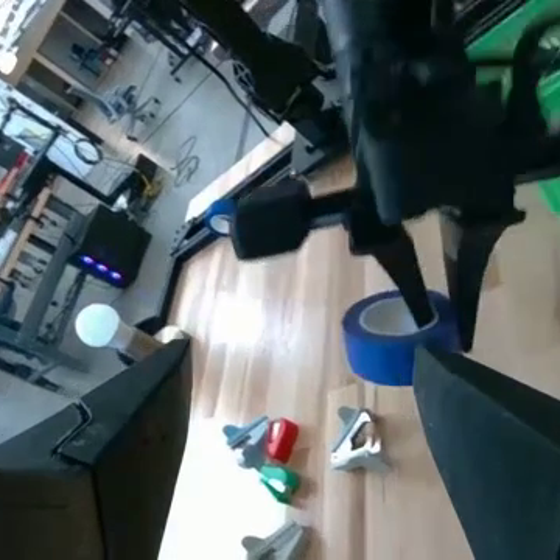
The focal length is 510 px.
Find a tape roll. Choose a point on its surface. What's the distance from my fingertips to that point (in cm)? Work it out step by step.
Where the fingertips would meet: at (301, 372), depth: about 11.0 cm
Tape roll: at (381, 335), depth: about 25.5 cm
Ahead = object depth - fingertip depth = 25.5 - 11.0 = 14.5 cm
Right of the fingertips: about 5.4 cm
Down from the fingertips: about 0.6 cm
Straight-line distance = sqrt(ahead^2 + right^2 + down^2) = sqrt(14.5^2 + 5.4^2 + 0.6^2) = 15.5 cm
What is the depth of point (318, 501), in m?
0.423
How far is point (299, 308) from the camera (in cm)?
58.3
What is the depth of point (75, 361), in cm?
378.3
